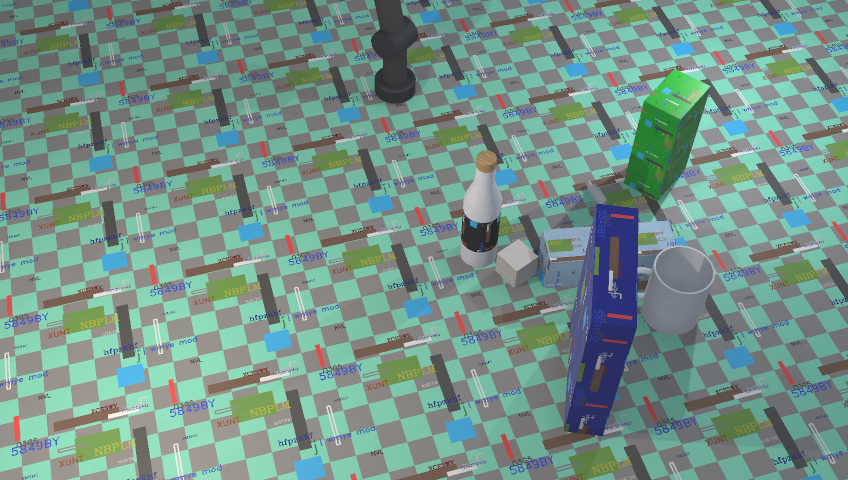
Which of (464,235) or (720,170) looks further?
(720,170)

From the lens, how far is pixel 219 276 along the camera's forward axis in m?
1.687

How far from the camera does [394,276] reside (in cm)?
169.2

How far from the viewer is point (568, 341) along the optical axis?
1.619 metres

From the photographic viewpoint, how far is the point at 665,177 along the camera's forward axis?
1.759m

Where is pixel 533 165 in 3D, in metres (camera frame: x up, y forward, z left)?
(0.132, 1.849, -0.195)

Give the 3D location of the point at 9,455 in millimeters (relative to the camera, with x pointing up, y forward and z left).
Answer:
(-308, 1485, 592)

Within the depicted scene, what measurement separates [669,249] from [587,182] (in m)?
0.257

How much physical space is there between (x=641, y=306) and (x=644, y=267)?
9.2cm

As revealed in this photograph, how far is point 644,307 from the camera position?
1.637m

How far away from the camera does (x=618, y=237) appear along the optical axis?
1382mm

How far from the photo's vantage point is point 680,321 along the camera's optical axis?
5.249 feet

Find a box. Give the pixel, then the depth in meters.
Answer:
[602, 319], 1.300 meters

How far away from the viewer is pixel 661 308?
1.591 m

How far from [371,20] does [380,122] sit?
0.945 feet

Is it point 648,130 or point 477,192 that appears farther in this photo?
point 648,130

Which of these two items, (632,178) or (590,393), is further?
(632,178)

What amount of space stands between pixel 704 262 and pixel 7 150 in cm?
121.6
